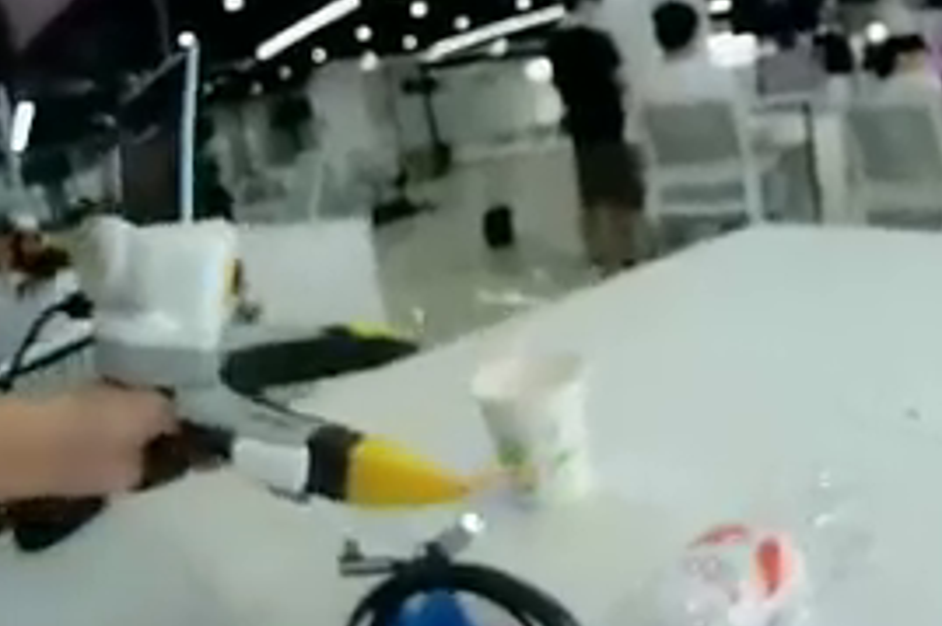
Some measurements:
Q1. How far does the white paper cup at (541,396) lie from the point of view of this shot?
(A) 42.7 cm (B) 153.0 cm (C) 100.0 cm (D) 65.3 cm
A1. A

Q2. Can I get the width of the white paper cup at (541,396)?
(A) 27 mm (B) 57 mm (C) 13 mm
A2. B

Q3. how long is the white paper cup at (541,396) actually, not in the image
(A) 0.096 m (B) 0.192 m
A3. A

